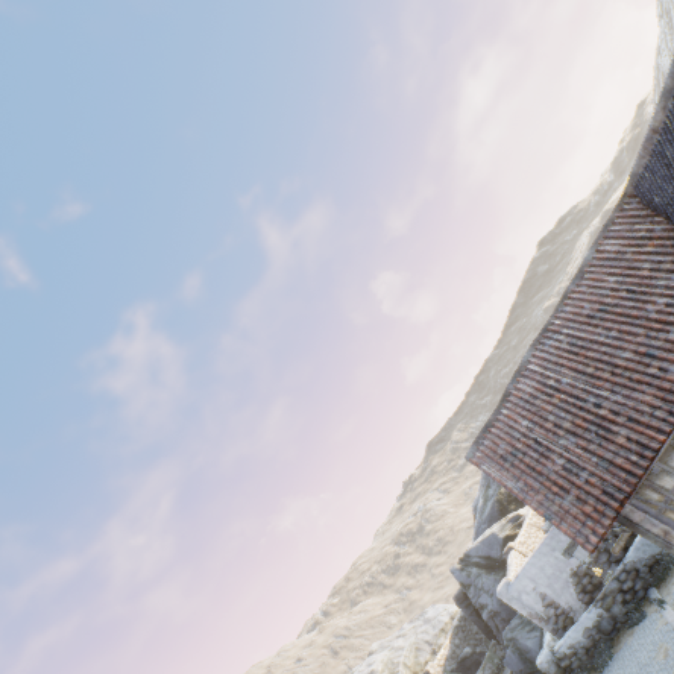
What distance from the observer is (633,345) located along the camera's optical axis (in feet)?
33.5

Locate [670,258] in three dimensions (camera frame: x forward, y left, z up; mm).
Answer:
(10511, -7085, 1557)

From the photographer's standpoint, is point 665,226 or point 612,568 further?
point 612,568

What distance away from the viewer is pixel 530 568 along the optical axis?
1487 centimetres

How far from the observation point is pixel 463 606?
26.0 m

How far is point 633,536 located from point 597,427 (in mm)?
6453

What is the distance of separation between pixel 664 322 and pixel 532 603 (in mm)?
10207

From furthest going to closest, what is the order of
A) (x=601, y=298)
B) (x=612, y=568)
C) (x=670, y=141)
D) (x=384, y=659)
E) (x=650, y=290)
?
(x=384, y=659) → (x=612, y=568) → (x=601, y=298) → (x=650, y=290) → (x=670, y=141)

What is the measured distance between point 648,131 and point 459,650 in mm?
26186

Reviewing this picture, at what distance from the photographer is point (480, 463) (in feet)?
40.1

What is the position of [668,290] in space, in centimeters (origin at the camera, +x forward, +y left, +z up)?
(1020, -690, 87)

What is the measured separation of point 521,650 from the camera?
20595mm

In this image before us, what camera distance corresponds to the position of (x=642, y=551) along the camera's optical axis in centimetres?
1312

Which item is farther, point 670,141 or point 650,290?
point 650,290

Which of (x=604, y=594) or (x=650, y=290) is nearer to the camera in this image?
(x=650, y=290)

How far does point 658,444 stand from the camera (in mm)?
8717

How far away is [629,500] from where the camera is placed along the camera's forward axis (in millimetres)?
8734

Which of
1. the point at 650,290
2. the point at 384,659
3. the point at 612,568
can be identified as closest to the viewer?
the point at 650,290

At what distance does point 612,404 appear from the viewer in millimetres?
9917

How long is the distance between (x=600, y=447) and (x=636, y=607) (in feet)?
24.0

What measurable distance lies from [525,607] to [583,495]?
799cm

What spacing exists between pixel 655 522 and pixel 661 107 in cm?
762

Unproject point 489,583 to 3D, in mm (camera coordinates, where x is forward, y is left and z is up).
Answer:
(23452, -7871, -12797)
